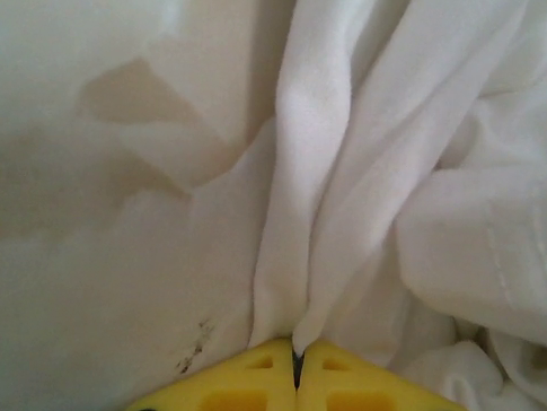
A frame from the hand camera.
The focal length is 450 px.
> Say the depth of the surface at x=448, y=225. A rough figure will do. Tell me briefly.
It's about 95 millimetres away.
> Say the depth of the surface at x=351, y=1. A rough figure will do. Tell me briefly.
It's about 69 millimetres away.
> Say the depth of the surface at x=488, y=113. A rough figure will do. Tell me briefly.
It's about 117 millimetres away.
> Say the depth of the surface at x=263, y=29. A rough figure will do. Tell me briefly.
It's about 64 millimetres away.
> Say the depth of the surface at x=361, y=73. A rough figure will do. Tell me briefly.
It's about 82 millimetres away.
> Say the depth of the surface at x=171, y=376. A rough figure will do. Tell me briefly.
It's about 73 millimetres away.
